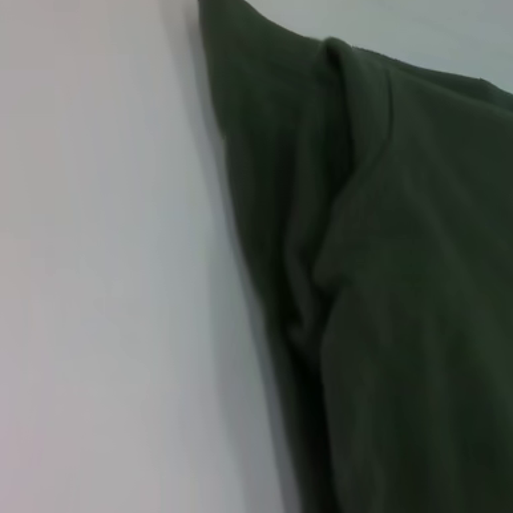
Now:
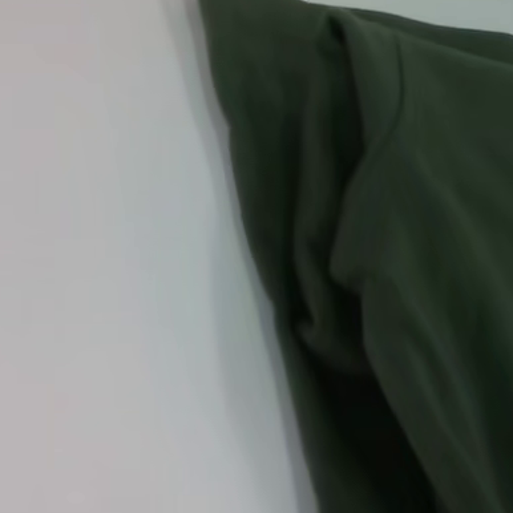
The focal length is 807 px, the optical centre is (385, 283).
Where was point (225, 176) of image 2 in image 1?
[220, 185]
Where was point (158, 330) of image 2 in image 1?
[153, 322]
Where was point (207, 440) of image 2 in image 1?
[197, 429]
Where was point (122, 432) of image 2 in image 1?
[116, 415]
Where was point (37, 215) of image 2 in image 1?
[42, 206]
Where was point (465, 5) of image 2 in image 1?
[445, 51]
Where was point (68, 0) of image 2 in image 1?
[78, 13]
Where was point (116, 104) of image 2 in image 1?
[119, 111]
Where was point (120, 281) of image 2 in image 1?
[118, 273]
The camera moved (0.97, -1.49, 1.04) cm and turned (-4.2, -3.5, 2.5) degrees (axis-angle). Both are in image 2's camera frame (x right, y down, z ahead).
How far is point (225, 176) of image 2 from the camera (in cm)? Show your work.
Same point in image 1: (220, 185)
Lens distortion: small
With the camera's turn undone = (220, 185) rotated by (4.2, 3.5, -2.5) degrees = (264, 132)
Disparity in y = 132 - 176 = -44 px
Pixels from centre = 132 - 283 = -151 px
Depth = (focal length × move down - pixels from centre × move ahead) / disparity = (807 × (-1.49) - (-151) × 1.04) / (-44) = (-1202.43 - (-157.04)) / (-44) = -1045.39 / (-44) = 23.8 cm
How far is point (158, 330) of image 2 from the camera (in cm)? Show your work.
Same point in image 1: (153, 322)
Lens distortion: small
With the camera's turn undone = (153, 322) rotated by (4.2, 3.5, -2.5) degrees = (206, 272)
Disparity in y = 272 - 330 = -58 px
Pixels from centre = 272 - 283 = -11 px
Depth = (focal length × move down - pixels from centre × move ahead) / disparity = (807 × (-1.49) - (-11) × 1.04) / (-58) = (-1202.43 - (-11.44)) / (-58) = -1190.99 / (-58) = 20.5 cm
